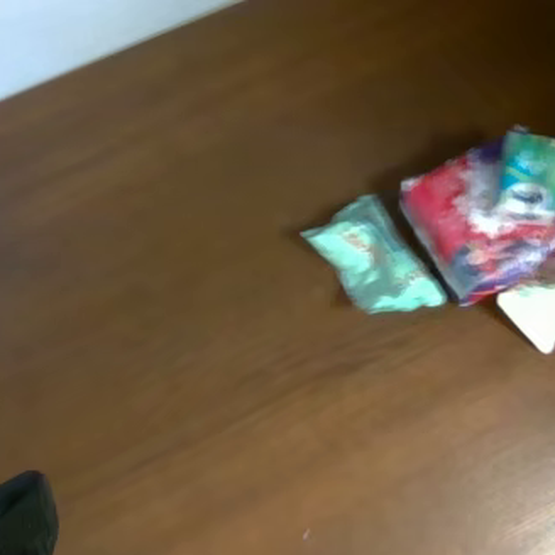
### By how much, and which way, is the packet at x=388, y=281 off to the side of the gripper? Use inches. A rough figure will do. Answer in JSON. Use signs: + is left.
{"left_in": -2}

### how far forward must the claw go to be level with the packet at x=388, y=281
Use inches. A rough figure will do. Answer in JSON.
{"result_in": 15}

